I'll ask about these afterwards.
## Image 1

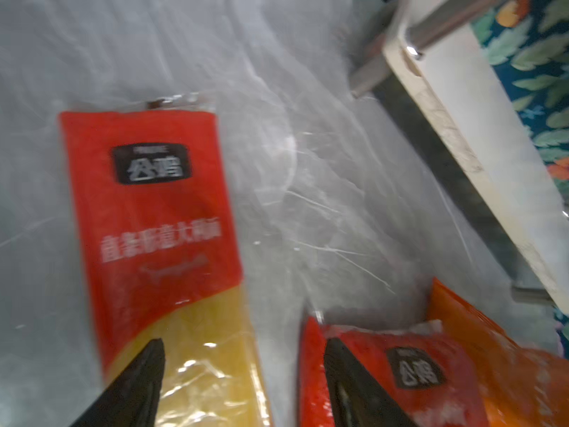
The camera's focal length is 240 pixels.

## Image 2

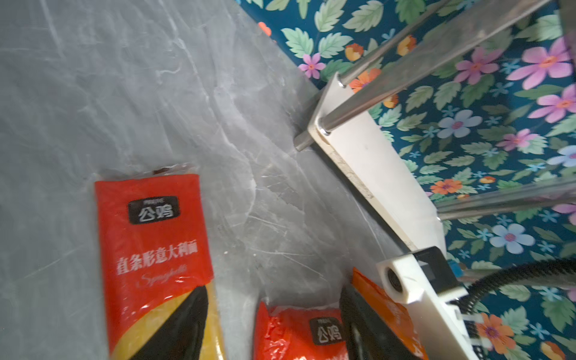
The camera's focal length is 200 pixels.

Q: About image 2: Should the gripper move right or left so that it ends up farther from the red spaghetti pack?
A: right
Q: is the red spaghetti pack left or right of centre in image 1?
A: left
